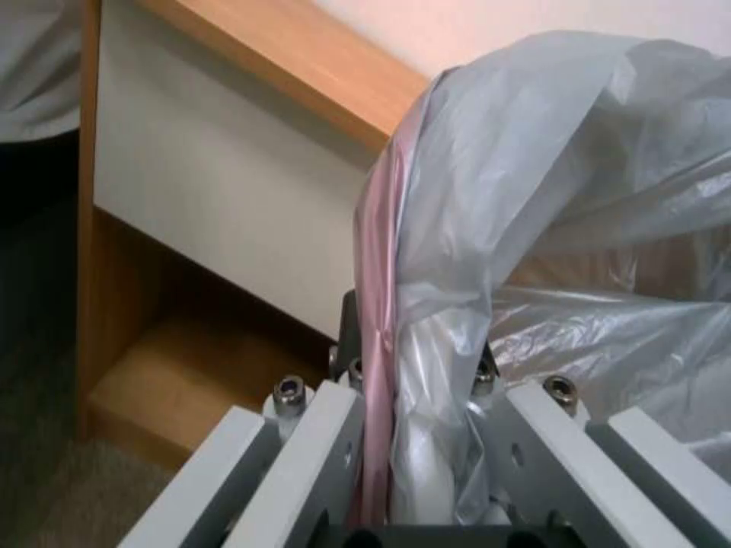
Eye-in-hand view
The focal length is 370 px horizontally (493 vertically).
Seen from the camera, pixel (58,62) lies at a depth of 34.7 centimeters.
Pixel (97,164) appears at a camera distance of 33.8 centimeters.
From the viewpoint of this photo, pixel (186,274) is 61.2 centimeters away.
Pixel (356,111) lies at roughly 27.5 centimeters from the camera.
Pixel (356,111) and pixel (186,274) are 45.3 centimeters apart.
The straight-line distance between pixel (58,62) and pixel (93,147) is 8.2 centimeters.
